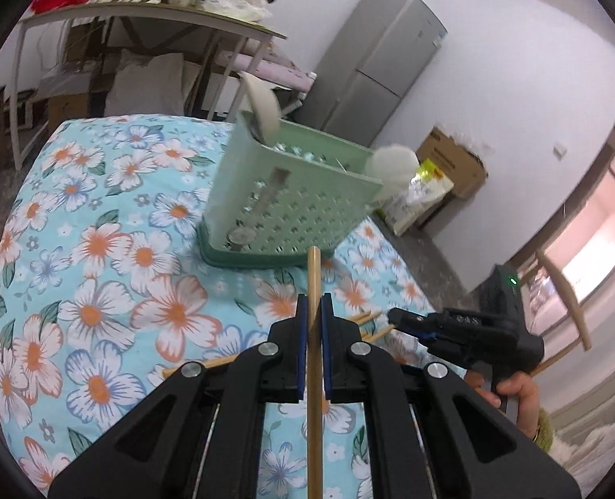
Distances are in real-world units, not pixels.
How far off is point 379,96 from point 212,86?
1360 millimetres

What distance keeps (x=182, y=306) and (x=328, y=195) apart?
15.6 cm

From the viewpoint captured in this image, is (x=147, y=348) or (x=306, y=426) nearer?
(x=147, y=348)

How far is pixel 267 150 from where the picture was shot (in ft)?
0.501

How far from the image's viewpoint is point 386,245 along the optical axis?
41.6cm

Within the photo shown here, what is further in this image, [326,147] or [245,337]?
[326,147]

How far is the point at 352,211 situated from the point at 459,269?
1867mm

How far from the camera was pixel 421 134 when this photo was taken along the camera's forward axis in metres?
1.869

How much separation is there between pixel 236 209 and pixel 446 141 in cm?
174.8

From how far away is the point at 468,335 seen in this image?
182 millimetres

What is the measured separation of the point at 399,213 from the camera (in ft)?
4.972

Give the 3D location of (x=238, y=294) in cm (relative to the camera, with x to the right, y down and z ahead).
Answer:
(-6.5, 4.2, 22.5)

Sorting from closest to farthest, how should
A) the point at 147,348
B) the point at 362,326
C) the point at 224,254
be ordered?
the point at 147,348
the point at 224,254
the point at 362,326

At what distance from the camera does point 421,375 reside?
0.218 ft

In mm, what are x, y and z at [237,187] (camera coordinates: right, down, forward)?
(-53, -47, 178)

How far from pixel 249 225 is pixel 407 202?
1471 millimetres

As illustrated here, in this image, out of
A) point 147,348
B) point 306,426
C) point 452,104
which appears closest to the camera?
point 147,348

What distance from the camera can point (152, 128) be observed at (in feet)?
0.948

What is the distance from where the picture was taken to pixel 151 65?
0.829 metres

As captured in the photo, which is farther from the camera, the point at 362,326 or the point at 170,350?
the point at 362,326

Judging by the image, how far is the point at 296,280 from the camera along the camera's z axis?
0.276 m

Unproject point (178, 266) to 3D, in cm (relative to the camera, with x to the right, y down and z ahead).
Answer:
(-11.8, 1.6, 20.5)

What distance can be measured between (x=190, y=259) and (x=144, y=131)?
231 mm
